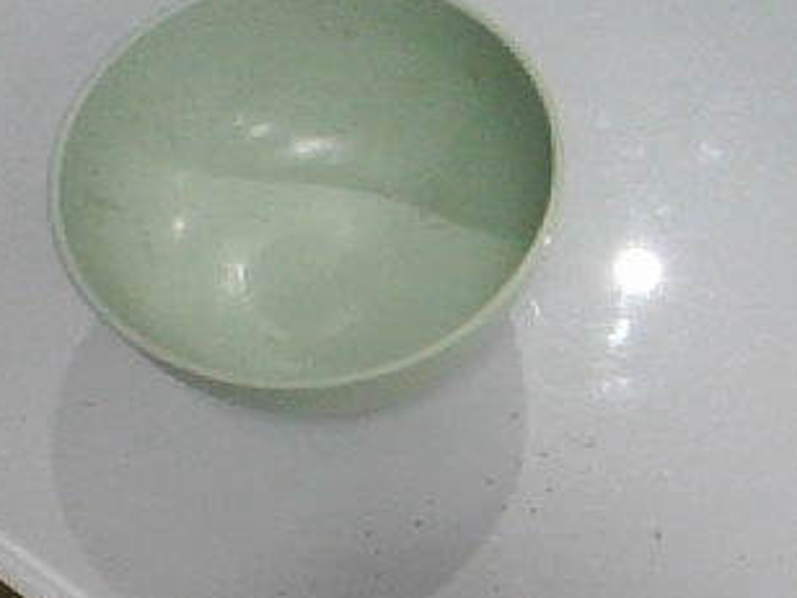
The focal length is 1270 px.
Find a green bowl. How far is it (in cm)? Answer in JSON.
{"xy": [301, 174], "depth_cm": 38.4}
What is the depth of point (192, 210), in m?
0.37
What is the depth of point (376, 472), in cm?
36.0
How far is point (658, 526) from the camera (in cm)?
35.2
